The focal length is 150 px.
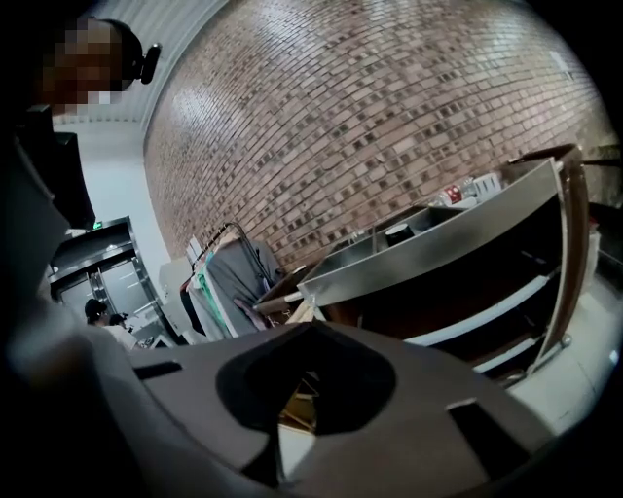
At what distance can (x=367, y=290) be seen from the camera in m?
0.304

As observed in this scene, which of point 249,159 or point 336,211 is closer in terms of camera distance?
point 336,211

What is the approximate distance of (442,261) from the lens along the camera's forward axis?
0.743 feet

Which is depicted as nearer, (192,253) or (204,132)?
(204,132)

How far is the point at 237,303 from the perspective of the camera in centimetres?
72.9

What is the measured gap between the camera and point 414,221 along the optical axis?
424mm

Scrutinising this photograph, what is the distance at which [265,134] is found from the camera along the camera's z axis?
31.87 inches

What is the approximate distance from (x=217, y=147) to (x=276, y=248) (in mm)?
1041

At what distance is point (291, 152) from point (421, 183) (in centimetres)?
73.4

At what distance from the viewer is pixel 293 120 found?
0.718 metres

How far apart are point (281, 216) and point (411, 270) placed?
82.6 centimetres

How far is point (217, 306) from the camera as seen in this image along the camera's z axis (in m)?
0.713

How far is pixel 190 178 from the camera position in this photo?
4.134 feet

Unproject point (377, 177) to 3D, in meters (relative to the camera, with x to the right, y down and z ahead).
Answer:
(0.335, -0.352, 0.661)

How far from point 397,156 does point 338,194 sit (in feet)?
1.194

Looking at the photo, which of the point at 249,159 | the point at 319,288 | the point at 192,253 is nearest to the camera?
the point at 319,288

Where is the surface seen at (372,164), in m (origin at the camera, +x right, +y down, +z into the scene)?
(0.311, -0.416, 0.650)
